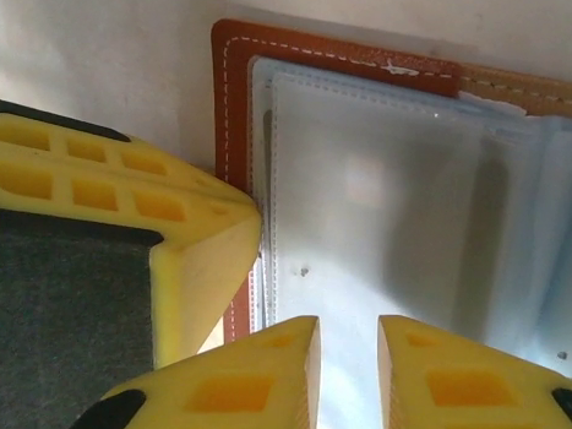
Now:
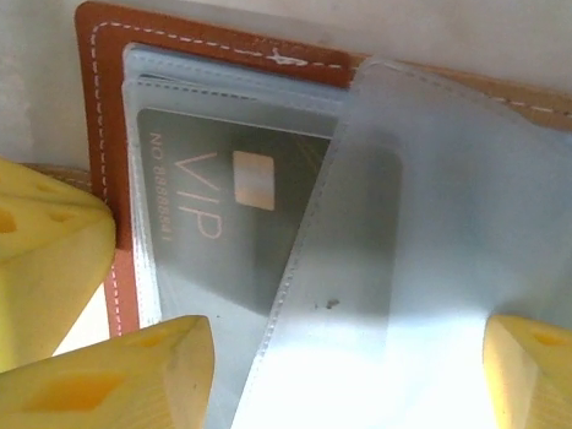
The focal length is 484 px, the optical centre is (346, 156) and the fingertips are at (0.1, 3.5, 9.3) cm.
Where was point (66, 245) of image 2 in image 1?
[226, 237]
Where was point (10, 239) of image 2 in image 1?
[183, 228]
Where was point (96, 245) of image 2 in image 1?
[247, 238]
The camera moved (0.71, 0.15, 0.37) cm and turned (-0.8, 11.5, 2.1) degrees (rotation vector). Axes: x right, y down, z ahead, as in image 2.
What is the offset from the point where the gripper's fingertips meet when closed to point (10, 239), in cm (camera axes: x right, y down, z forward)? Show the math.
Match in image 1: (183, 228)
Lens distortion: small
Without the rotation = (183, 228) rotated by (0.8, -11.5, -2.1) degrees = (69, 236)
Disparity in x = 69 - 10 = 59 px
Pixels from centre = 69 - 346 = -277 px
Depth = (focal length * move right - pixels from centre * move ahead) / disparity = (484 * 0.71 - (-277) * 0.37) / 59 = (343.64 - (-102.49)) / 59 = 446.13 / 59 = 7.6 cm
Right of the camera = (x - centre x) * depth / focal length = (10 - 346) * 7.6 / 484 = -5.3 cm
Down from the camera = (y - centre y) * depth / focal length = (239 - 156) * 7.6 / 484 = 1.3 cm
From the fingertips = (right, down, depth) - fingertips = (-5.3, 1.3, 7.6) - (0.1, 3.5, 9.3) = (-5.4, -2.2, -1.7) cm
Would closing now pinch that exact spot? no
